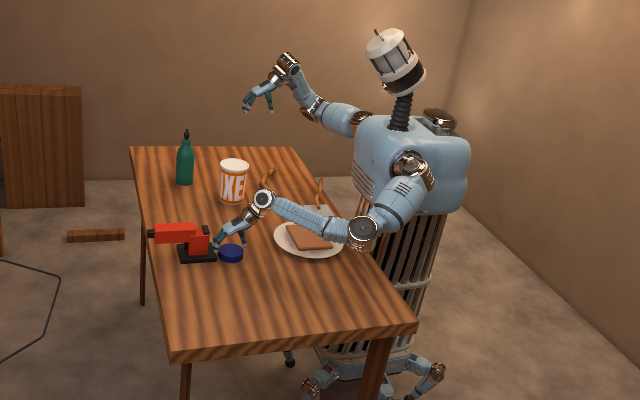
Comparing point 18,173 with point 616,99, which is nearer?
point 616,99

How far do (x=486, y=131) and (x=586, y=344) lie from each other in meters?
1.598

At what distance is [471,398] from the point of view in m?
2.687

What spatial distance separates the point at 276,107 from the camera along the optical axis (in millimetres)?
4115

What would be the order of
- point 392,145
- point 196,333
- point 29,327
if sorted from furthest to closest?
point 29,327 → point 392,145 → point 196,333

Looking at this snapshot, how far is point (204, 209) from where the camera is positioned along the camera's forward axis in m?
2.206

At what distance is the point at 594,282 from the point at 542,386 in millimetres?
792

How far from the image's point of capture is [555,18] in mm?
3521

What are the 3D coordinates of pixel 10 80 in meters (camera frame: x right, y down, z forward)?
(-1.789, -0.691, 3.460)

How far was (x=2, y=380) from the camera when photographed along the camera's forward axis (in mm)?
2372

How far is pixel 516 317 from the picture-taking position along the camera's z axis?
3294 mm

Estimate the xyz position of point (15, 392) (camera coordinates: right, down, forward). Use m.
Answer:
(-1.185, 0.749, 2.331)

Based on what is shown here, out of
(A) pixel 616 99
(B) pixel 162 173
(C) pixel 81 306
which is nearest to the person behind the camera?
(B) pixel 162 173

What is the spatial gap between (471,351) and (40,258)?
2.251 m

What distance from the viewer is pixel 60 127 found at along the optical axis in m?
3.340

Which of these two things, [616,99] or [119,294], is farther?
[616,99]

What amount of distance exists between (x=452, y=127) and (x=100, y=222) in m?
2.278

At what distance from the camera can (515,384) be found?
2.814m

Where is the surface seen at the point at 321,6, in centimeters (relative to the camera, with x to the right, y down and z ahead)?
(1.0, -125.3, 387.9)

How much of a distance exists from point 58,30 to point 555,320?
3247 mm

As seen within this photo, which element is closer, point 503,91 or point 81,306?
point 81,306

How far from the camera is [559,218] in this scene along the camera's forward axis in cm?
353.8

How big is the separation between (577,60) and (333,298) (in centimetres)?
234.9
